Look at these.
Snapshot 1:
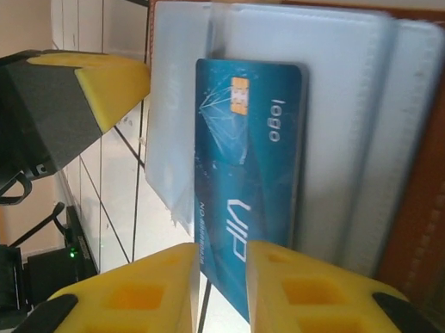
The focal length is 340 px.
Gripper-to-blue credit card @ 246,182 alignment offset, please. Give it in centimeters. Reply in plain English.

Go 0.7 centimeters to the right and 1.2 centimeters up.

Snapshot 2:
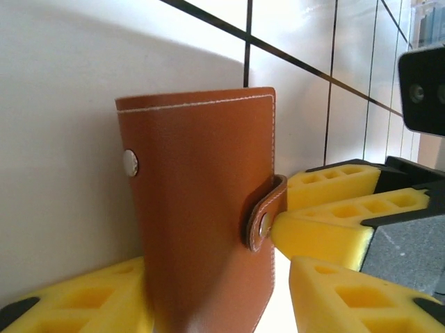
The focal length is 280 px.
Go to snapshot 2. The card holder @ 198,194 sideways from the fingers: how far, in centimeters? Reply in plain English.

Best guess: 0.8 centimeters to the left.

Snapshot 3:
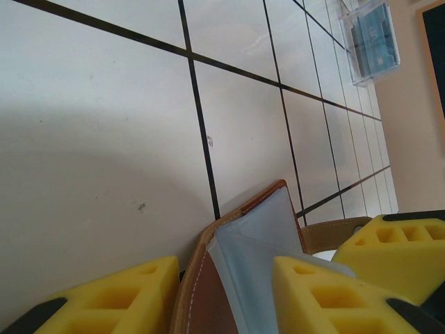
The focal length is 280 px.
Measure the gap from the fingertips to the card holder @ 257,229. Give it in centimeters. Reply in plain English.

Approximately 5.4 centimeters.

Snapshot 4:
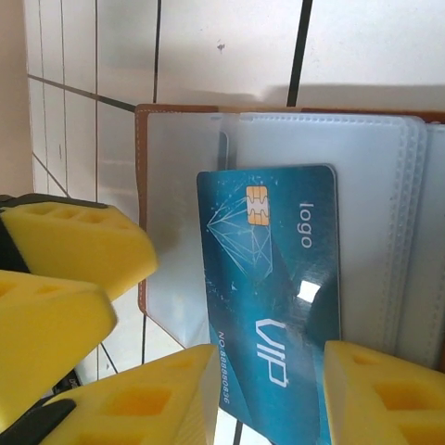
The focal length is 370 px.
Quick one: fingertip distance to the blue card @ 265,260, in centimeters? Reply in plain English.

I estimate 2.7 centimeters.

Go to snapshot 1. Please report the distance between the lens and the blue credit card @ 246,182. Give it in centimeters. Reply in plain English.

The blue credit card @ 246,182 sits about 10.5 centimeters away.

